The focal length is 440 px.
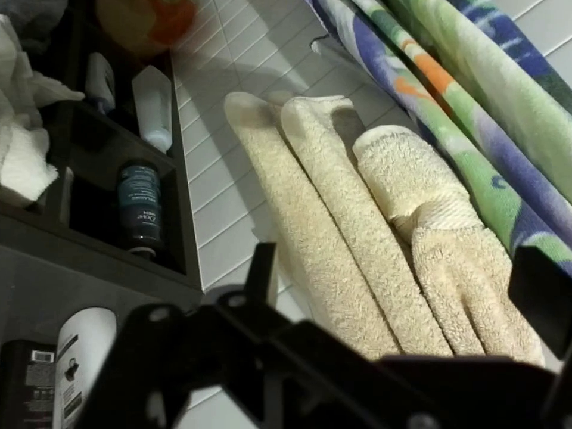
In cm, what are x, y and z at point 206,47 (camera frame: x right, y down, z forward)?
(-17.5, -37.1, 98.6)

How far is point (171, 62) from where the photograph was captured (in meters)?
1.06

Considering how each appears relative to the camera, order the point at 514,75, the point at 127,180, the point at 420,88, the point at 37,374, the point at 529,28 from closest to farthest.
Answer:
the point at 514,75 → the point at 420,88 → the point at 529,28 → the point at 37,374 → the point at 127,180

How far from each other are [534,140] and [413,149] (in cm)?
8.8

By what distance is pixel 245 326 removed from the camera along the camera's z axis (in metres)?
0.10

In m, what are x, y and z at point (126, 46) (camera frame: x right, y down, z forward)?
(-0.333, -0.354, 0.944)

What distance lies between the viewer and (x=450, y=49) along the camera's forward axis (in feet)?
1.25

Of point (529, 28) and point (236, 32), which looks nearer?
point (529, 28)

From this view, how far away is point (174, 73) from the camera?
1025 mm

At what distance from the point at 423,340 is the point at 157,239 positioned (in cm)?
45.5

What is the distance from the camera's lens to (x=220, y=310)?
0.11m

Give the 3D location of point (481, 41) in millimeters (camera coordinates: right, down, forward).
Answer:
(157, -140, 342)

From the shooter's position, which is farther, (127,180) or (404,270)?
(127,180)

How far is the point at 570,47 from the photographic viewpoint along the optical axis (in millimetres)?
446

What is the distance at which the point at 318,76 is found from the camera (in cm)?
69.3

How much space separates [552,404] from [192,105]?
90.7 centimetres

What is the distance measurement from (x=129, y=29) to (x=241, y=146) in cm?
41.0

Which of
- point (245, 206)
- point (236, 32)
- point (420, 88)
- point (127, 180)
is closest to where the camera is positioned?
point (420, 88)

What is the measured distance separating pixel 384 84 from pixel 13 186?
41.9 cm

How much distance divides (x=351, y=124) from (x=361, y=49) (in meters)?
0.08

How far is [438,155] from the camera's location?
36.2cm

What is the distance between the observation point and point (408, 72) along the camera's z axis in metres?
0.41
